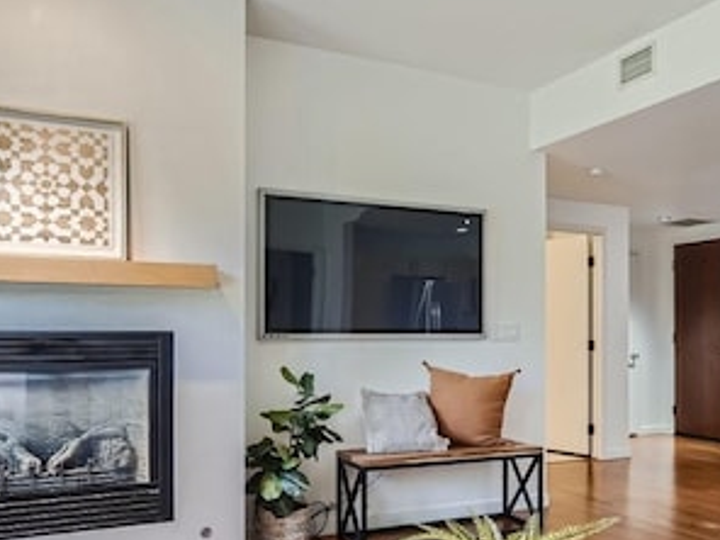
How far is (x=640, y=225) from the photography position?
8.37m

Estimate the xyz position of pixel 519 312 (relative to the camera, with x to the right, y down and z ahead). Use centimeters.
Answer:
(101, 27, 465)

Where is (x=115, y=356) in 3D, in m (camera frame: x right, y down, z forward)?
(-1.01, 0.37, 3.28)

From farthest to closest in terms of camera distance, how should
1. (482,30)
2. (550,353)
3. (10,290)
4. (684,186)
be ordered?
1. (550,353)
2. (684,186)
3. (482,30)
4. (10,290)

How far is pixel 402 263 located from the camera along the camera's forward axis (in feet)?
14.2

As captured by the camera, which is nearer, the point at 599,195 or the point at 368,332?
the point at 368,332

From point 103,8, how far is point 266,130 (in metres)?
0.98

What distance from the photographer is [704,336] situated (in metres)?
7.77

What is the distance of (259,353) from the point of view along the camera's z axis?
3972 millimetres

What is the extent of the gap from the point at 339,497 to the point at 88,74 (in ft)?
7.79

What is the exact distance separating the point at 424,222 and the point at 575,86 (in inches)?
46.9

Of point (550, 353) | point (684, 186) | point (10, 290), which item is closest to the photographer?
point (10, 290)

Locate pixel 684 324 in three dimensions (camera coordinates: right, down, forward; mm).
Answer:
(3630, 609, 8070)

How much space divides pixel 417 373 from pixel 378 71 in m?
1.73

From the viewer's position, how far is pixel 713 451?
6.78 metres

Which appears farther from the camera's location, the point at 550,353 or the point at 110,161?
the point at 550,353

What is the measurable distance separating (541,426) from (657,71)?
2.20m

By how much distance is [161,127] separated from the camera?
347 centimetres

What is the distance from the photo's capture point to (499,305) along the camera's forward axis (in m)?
4.60

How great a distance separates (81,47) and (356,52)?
1477mm

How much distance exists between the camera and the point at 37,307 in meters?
3.21

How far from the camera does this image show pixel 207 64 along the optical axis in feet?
11.8

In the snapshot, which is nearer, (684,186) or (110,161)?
(110,161)
